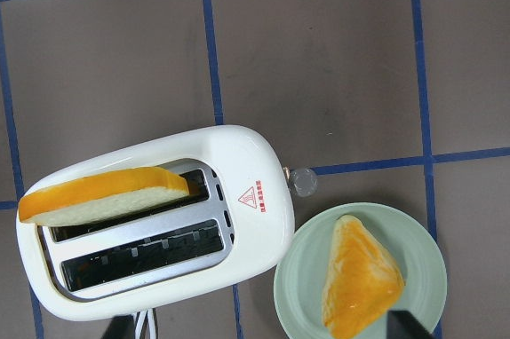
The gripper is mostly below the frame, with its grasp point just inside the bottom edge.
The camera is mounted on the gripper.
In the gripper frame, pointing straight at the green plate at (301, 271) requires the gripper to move down.
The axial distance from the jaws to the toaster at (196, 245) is 181 mm.
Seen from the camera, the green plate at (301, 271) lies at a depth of 493 mm.
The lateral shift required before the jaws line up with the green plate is 75 mm to the right.
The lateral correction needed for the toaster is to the left.
